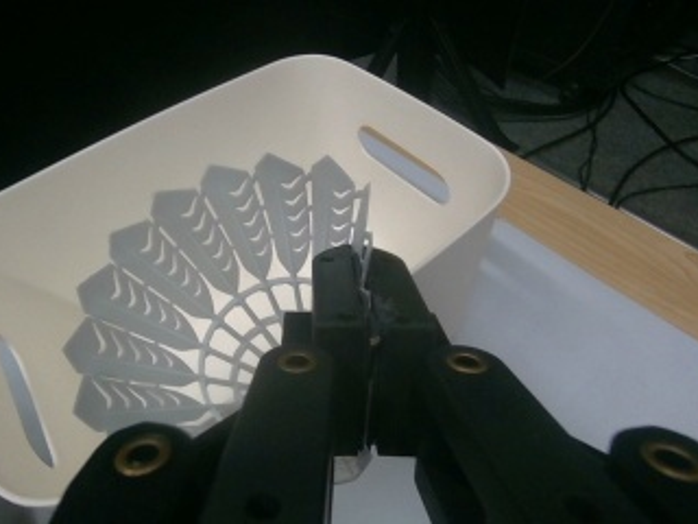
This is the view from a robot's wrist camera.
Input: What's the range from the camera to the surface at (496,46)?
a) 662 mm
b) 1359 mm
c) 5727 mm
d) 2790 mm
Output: b
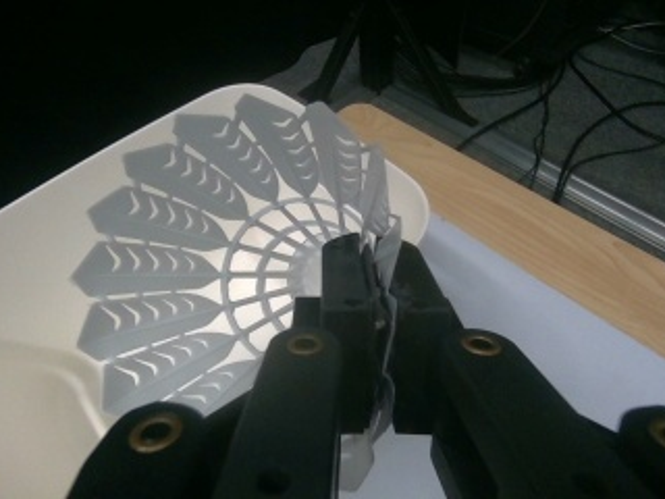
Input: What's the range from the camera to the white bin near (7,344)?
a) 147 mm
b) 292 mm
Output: b
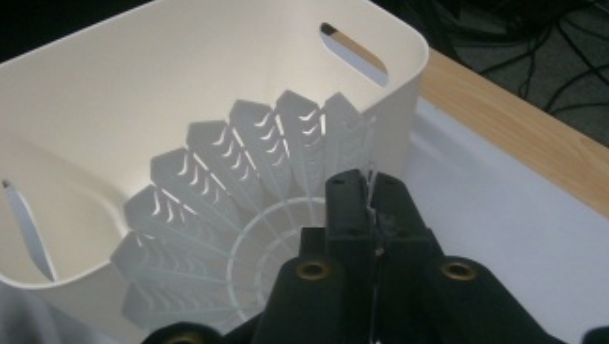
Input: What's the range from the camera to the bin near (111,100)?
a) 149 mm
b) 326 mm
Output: b
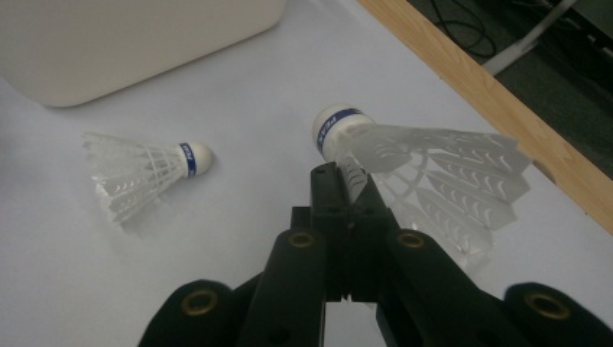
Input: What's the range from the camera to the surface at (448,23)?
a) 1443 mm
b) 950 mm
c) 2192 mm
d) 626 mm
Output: a
